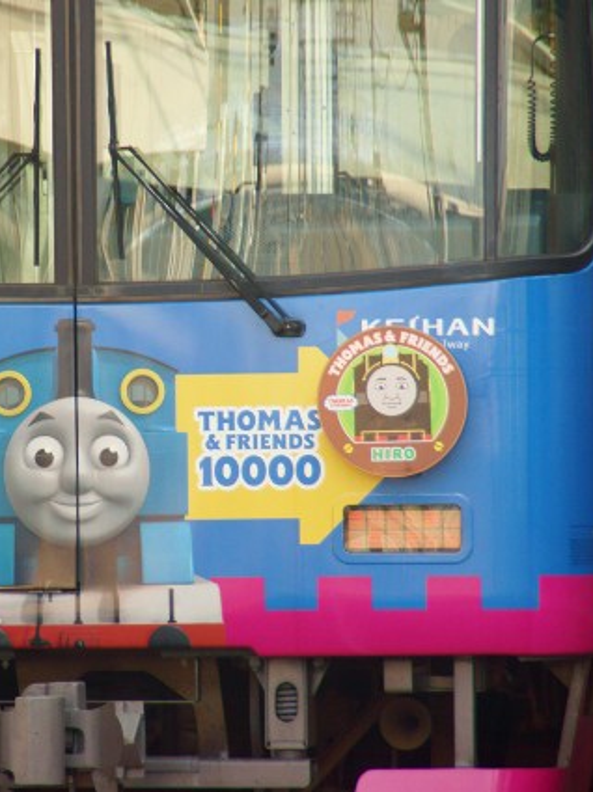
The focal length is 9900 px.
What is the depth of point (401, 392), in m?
25.985
